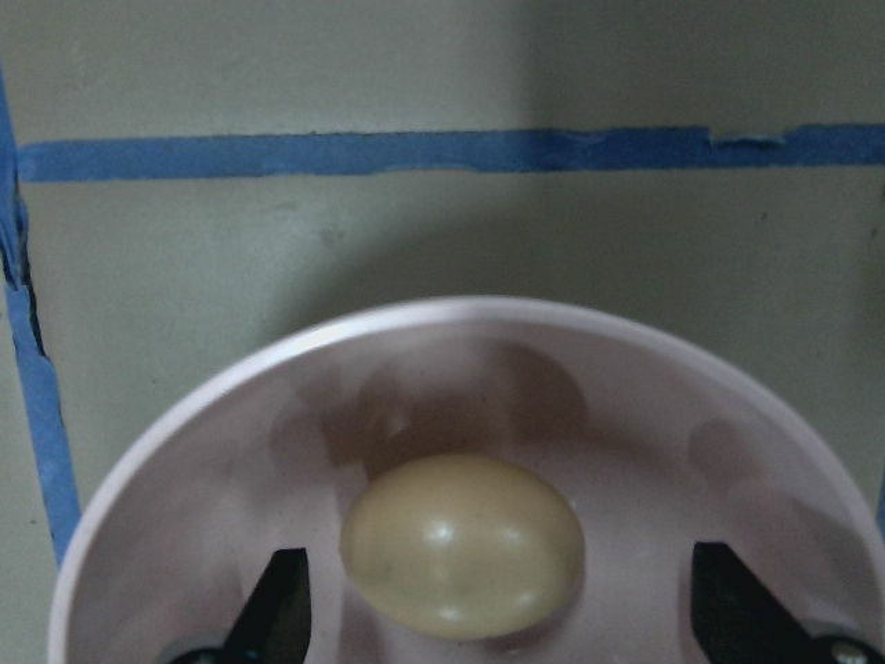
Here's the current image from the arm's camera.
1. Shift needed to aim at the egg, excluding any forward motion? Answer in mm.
Left: 9 mm, up: 13 mm
